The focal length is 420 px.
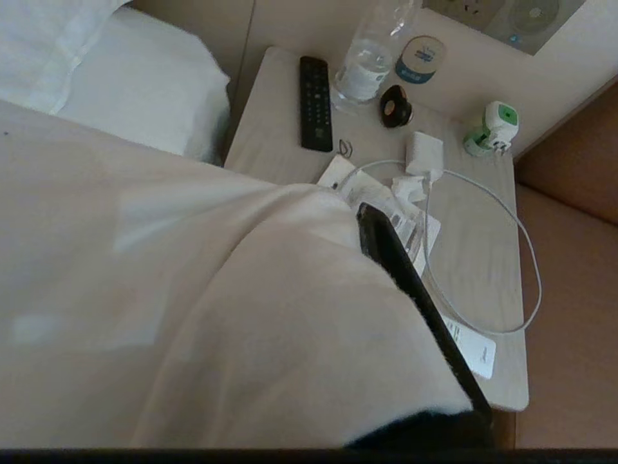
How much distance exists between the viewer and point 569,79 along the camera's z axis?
62.3 cm

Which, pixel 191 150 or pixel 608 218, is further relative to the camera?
pixel 608 218

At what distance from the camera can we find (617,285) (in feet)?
2.428

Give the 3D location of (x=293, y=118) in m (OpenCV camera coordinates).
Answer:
(-0.023, -0.169, 0.619)

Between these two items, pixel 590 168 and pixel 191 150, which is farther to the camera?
pixel 590 168

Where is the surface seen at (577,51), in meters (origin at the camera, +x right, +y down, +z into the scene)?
(0.390, -0.261, 0.584)

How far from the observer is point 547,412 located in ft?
1.875

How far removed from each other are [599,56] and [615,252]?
15.59 inches

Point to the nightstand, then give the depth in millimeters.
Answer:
[485, 258], 605 millimeters

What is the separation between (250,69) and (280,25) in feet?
0.325

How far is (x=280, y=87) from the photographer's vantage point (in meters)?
0.641

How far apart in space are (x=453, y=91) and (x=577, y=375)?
491mm

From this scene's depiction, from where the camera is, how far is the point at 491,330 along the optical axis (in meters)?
0.549

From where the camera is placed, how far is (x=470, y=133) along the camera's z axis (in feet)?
2.282

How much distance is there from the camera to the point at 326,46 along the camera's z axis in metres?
0.664

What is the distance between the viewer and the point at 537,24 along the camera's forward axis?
22.22 inches

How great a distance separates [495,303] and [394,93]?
0.352 meters
